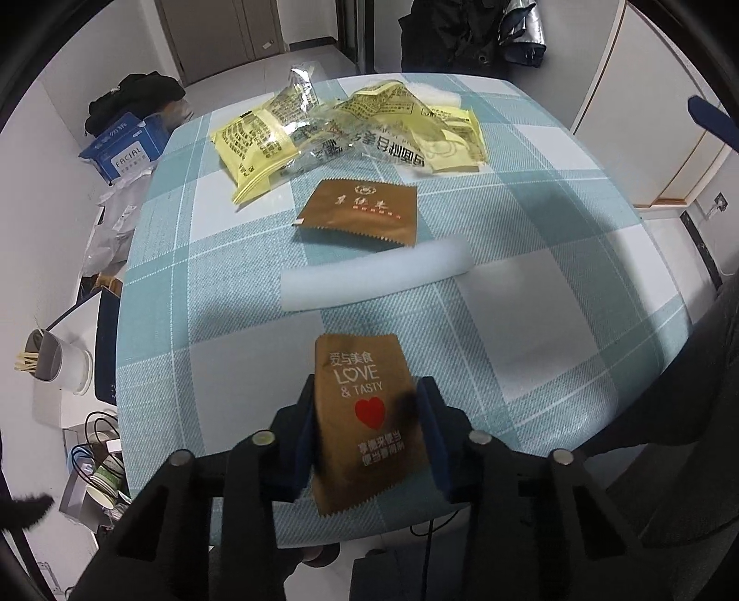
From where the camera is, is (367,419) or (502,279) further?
(502,279)

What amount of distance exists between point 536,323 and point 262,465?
0.143 m

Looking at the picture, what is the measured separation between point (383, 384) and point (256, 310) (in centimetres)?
7.5

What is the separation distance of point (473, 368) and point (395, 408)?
1.84 inches

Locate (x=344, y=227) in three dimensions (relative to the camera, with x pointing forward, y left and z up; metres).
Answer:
(0.133, 0.012, 0.042)

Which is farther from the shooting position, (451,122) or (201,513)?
(451,122)

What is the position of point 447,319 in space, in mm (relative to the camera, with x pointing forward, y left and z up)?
(136, -39, -2)

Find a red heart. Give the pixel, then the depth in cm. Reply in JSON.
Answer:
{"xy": [365, 407], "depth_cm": 10.0}

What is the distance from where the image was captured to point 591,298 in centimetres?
14.0

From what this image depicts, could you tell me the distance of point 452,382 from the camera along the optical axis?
125 millimetres

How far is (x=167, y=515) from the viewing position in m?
0.042

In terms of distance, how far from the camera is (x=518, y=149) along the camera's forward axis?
19.2cm

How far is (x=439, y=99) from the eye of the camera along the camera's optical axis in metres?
0.189

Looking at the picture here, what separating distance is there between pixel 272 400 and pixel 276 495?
60 mm

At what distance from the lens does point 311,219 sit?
0.444 ft

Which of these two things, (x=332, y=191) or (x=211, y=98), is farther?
(x=211, y=98)

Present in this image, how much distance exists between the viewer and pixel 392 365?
11.5cm

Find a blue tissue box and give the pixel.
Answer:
(123, 150)

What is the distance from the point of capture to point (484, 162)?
171mm

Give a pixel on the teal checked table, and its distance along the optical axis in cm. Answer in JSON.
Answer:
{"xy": [531, 287], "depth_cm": 14.3}

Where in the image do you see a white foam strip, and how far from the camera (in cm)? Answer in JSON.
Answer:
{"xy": [374, 278], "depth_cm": 13.5}
